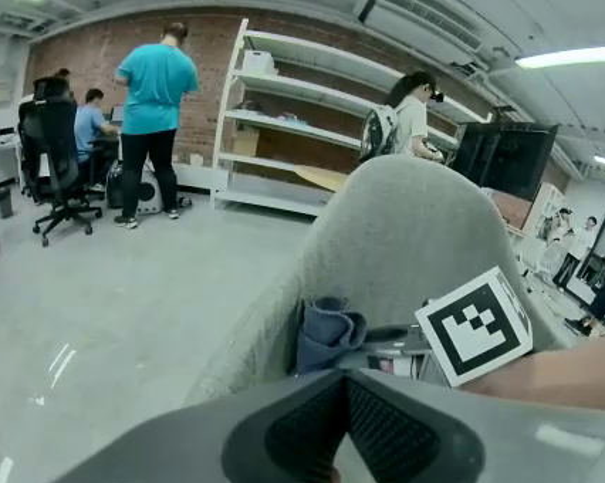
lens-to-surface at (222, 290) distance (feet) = 4
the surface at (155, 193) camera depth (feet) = 6
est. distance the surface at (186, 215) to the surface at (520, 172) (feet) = 10
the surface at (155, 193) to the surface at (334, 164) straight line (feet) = 7
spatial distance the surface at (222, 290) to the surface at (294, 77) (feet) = 8
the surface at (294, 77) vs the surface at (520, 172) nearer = surface at (520, 172)
